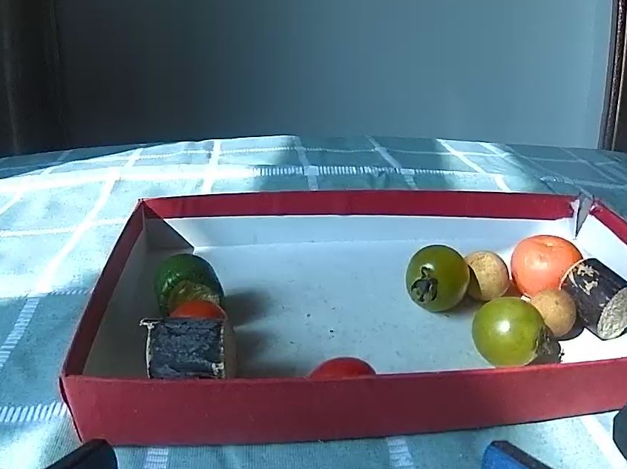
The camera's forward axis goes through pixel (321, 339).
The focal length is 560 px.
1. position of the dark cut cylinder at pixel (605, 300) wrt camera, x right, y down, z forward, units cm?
(15.4, -0.5, 25.1)
